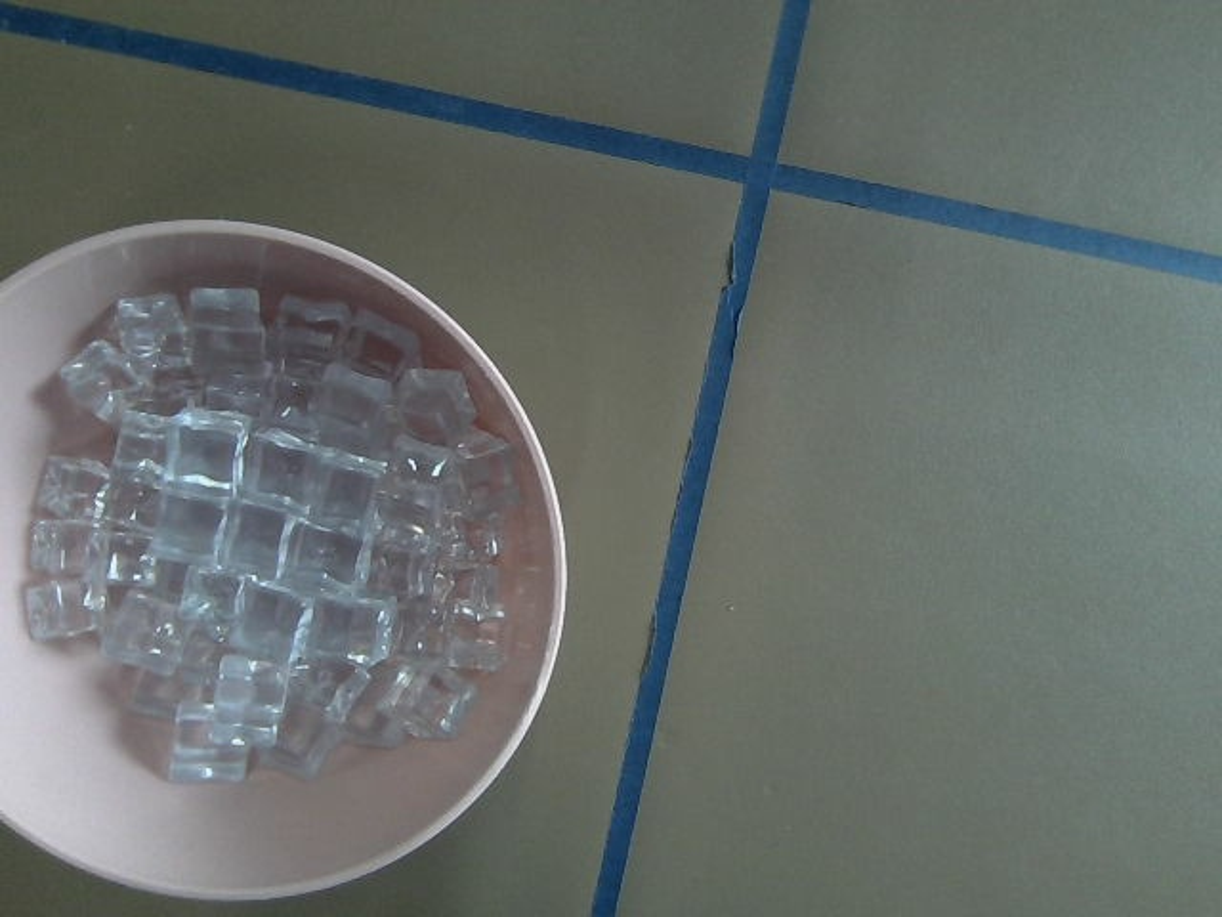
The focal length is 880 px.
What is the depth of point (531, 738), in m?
0.363
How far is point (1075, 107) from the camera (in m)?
0.340
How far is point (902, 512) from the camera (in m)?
0.356
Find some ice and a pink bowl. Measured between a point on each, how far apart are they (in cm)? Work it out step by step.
Ice: pixel (73, 482), depth: about 30.6 cm
Pink bowl: pixel (86, 791), depth: about 28.6 cm
Difference in the image plane: about 10.1 cm
Depth difference = 30.6 - 28.6 = 2.0 cm
Straight-line distance = sqrt(difference in the image plane^2 + depth difference^2) = sqrt(10.1^2 + 2.0^2) = 10.3 cm
